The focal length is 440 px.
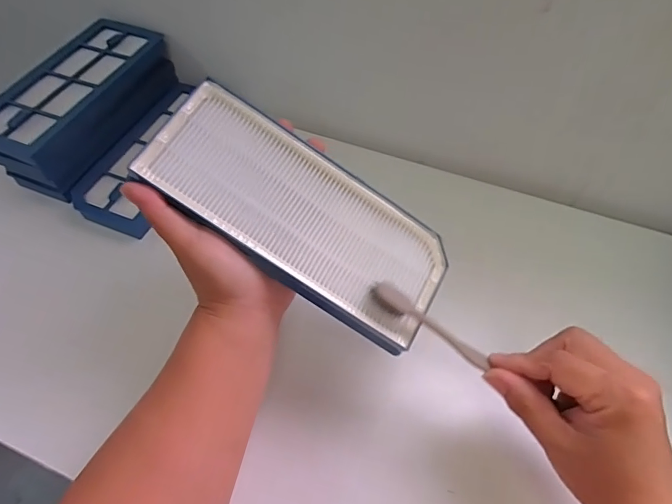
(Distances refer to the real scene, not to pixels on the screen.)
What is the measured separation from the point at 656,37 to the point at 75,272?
0.650 metres

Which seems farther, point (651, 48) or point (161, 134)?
point (651, 48)

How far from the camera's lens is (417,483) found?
31.3cm

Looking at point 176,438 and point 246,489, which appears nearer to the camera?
point 176,438

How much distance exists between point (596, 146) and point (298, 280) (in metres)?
0.333

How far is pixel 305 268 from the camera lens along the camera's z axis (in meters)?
0.279

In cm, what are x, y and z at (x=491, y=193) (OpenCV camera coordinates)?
(22.0, -8.4, 64.0)

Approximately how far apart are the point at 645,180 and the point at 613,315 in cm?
22.1

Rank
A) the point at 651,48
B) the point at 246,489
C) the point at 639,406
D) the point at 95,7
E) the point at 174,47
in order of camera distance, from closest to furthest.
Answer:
1. the point at 639,406
2. the point at 246,489
3. the point at 651,48
4. the point at 95,7
5. the point at 174,47

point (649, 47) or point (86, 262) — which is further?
point (86, 262)

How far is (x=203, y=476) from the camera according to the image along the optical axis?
0.255 m

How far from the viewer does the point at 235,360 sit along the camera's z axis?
264mm

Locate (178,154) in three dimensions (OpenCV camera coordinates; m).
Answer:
(-0.098, -0.060, 0.275)

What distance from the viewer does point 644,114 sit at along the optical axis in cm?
38.6

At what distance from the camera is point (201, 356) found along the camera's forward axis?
0.261 m

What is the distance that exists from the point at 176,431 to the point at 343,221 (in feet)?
0.538

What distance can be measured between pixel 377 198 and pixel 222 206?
0.103 m

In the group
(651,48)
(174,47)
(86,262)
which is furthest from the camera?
(174,47)

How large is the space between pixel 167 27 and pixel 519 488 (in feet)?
3.488

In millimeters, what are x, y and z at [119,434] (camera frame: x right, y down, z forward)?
(-131, 111, 265)

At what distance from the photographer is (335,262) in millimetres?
288

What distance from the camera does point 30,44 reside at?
2.630 ft

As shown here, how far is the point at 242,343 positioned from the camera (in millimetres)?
267
